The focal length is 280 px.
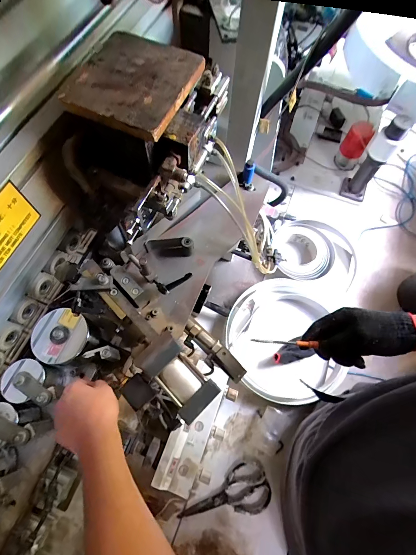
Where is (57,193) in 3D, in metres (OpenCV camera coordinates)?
(-0.263, -0.147, 0.489)

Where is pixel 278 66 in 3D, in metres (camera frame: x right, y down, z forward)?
(0.169, -0.507, 0.671)

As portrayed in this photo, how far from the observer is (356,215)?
4.905 ft

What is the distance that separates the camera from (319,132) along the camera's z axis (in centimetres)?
108.9

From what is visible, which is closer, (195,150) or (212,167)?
(195,150)

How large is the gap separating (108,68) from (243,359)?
0.750 meters

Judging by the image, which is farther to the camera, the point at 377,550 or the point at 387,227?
the point at 387,227

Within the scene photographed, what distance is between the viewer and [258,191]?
0.692m

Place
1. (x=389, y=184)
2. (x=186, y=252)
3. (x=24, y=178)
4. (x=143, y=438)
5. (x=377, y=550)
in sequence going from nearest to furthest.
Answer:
(x=377, y=550) → (x=24, y=178) → (x=186, y=252) → (x=143, y=438) → (x=389, y=184)

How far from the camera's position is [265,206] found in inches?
37.02

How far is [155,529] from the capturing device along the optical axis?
0.966 ft

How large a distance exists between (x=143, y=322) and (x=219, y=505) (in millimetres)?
575

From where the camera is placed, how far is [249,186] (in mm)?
687

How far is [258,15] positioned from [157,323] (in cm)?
52.1

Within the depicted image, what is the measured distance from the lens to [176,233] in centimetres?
62.6

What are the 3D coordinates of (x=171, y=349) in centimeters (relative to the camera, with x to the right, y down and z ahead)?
(-6.3, 12.5, 48.5)

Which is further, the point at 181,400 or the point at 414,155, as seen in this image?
the point at 414,155

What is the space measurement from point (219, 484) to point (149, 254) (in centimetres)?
61.7

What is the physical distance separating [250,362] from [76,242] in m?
0.581

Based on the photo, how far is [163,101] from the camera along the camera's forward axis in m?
0.371

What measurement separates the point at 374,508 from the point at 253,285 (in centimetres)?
68.2

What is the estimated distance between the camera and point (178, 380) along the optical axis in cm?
47.0

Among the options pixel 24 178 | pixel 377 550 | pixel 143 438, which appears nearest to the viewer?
pixel 377 550
